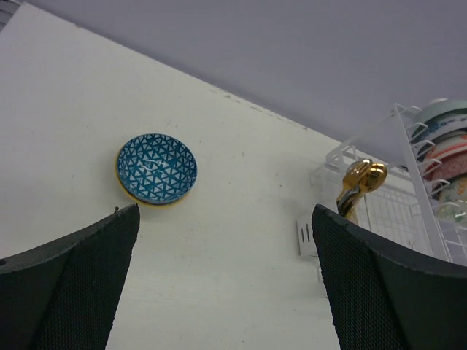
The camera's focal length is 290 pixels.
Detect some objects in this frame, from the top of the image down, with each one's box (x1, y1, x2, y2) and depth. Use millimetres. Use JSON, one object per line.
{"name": "stacked plate", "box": [411, 98, 467, 222], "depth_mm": 451}
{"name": "white dish rack", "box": [297, 104, 467, 266], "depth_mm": 819}
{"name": "blue patterned bowl", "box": [116, 133, 197, 205], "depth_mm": 468}
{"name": "gold spoon", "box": [341, 163, 387, 223], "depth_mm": 484}

